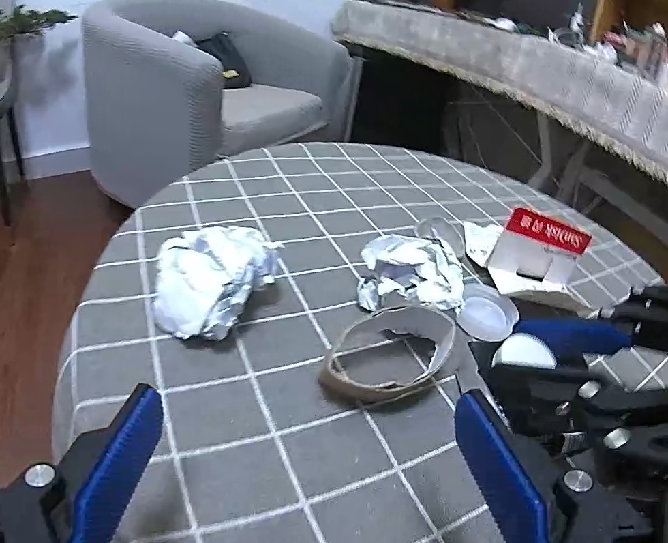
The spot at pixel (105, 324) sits 19 centimeters from the camera.
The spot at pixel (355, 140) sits 163 centimeters from the camera.
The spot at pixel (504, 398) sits 17 centimeters from the camera.
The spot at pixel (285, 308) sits 22 centimeters from the camera.
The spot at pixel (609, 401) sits 12 centimeters from the camera.
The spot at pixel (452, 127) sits 173 centimeters from the camera.
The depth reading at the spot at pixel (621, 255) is 35 centimeters.
